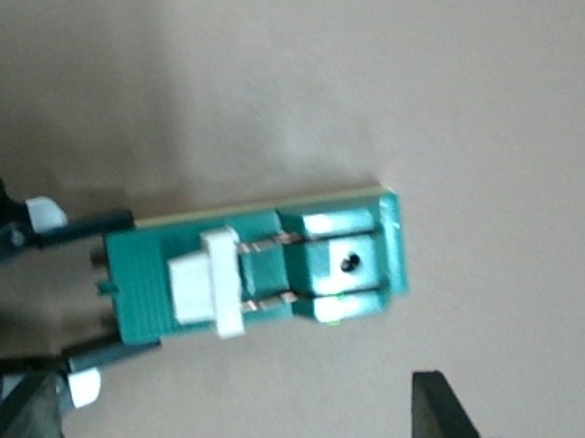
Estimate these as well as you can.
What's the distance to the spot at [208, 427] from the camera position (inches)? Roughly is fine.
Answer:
Somewhere near 11 inches.
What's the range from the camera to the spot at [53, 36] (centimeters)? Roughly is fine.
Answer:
Roughly 24 centimeters.
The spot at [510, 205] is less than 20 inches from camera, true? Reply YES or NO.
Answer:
YES
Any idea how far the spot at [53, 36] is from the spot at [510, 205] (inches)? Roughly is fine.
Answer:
About 9 inches, straight-line.
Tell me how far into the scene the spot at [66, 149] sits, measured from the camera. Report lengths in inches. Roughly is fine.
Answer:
It's roughly 10 inches from the lens.
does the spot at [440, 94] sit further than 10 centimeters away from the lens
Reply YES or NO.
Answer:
YES
